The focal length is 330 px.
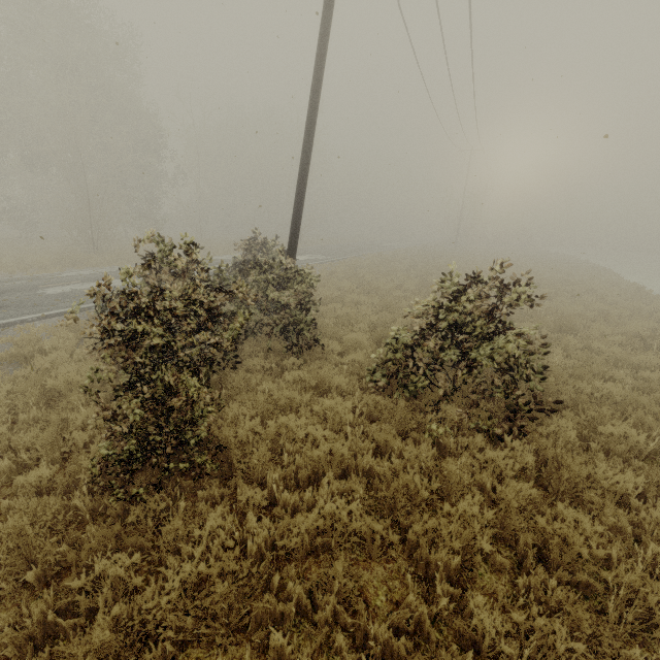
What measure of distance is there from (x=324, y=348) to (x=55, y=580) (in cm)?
592

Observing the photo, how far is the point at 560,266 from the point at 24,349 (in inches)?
1372

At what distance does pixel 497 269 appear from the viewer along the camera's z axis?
5.43 metres

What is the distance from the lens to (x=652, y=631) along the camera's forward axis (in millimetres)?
3227

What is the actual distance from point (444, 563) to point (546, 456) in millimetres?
2630

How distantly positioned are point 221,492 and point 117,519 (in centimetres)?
121

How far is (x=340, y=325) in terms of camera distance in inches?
418

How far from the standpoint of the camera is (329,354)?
29.1 ft

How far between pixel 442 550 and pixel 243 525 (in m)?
2.28

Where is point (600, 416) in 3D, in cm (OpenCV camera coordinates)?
(481, 153, 587)

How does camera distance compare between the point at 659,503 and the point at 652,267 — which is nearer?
the point at 659,503

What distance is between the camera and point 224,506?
4227 millimetres

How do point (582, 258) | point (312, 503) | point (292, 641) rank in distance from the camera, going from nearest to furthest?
point (292, 641) → point (312, 503) → point (582, 258)

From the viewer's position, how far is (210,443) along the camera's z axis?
4.57 m

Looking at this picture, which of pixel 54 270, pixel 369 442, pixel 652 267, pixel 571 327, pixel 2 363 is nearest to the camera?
pixel 369 442

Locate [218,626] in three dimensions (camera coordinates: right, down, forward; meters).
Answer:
(-0.90, 2.38, 2.65)

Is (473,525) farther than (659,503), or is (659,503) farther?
(659,503)

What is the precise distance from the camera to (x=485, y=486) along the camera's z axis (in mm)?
4648

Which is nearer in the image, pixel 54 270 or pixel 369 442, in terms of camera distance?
pixel 369 442

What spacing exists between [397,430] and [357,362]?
2406 millimetres

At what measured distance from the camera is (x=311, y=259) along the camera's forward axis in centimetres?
2598

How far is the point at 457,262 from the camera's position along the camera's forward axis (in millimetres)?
26906
